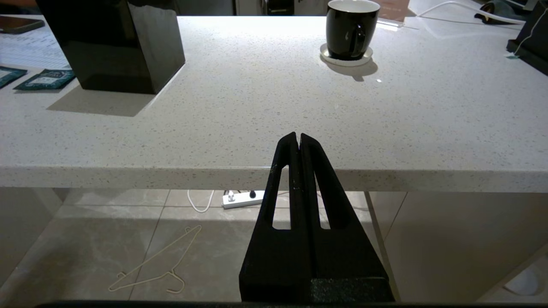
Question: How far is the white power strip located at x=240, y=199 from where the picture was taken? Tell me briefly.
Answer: I'd estimate 1.345m.

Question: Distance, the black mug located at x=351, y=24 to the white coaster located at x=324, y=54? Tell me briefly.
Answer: I'd say 0.089m.

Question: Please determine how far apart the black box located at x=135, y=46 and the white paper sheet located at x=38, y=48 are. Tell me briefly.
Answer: Around 0.392m, point to point.

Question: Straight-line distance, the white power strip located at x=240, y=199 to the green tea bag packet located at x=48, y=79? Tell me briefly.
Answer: I get 0.954m.

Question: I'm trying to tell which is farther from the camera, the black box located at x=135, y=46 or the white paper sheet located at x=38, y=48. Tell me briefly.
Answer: the white paper sheet

